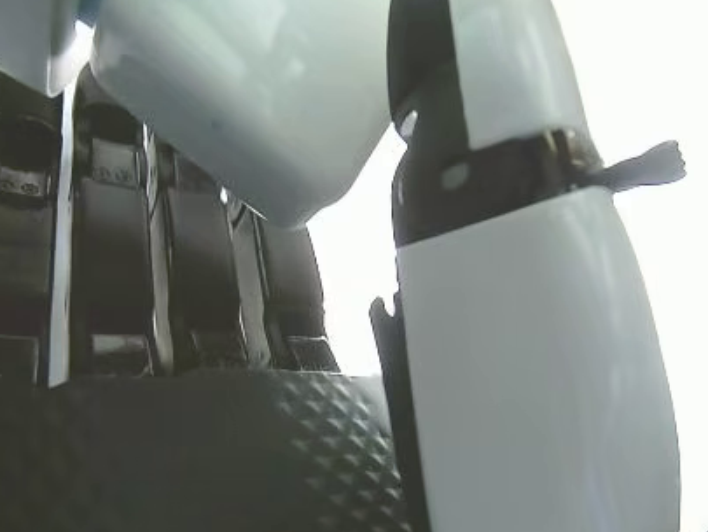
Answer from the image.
The straight-line distance between the surface at column 635, row 74 and the surface at column 705, row 280 is 20.6 cm.
The camera is separated from the surface at column 701, row 79 by 46.1 cm.
Comparing how far the surface at column 705, row 280 and the surface at column 659, row 34 are from the camera, the farther is the surface at column 705, row 280.
A string stretched from the surface at column 677, row 111 to the surface at column 701, row 79 would measure 2.7 cm.
The camera's distance to the surface at column 635, row 74 comes out to 45.7 cm.
From where the picture was taken, the surface at column 677, row 111 is about 46.6 cm away.
